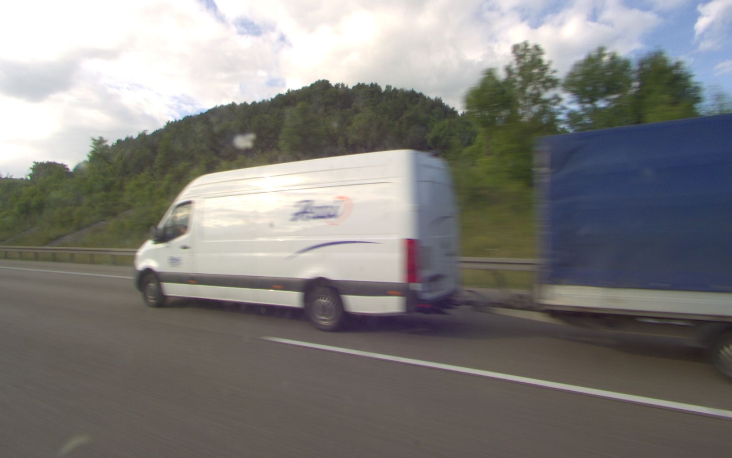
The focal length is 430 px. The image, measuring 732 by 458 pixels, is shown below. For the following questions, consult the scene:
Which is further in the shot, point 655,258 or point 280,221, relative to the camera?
point 280,221

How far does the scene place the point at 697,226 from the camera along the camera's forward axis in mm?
4324

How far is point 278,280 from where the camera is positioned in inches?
270

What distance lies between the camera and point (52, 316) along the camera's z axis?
7.52m

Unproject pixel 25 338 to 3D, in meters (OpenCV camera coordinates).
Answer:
(-4.83, 1.50, 5.92)

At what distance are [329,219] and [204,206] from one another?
290 centimetres

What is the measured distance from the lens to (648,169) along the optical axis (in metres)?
4.49

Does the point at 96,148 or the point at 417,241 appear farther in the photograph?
the point at 96,148

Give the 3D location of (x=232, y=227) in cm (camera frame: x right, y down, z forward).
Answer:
(-235, -3, 747)

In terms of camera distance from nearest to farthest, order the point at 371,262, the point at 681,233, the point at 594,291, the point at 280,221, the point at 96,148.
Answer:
the point at 681,233 → the point at 594,291 → the point at 371,262 → the point at 280,221 → the point at 96,148

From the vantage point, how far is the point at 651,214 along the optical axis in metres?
4.49

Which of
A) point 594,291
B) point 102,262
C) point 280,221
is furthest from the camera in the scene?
point 102,262

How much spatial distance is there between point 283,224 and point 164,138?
42393mm

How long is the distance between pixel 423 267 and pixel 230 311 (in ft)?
13.7

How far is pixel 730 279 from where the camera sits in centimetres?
419

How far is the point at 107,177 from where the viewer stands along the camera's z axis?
46.0 m

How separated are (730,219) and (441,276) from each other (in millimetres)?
2887

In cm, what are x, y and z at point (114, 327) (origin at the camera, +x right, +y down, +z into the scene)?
(-400, 150, 668)

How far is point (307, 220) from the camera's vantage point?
21.9ft

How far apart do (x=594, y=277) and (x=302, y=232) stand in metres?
4.03

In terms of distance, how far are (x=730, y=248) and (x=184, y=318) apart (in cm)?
741

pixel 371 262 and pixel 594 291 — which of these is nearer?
pixel 594 291

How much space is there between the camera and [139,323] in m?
6.95
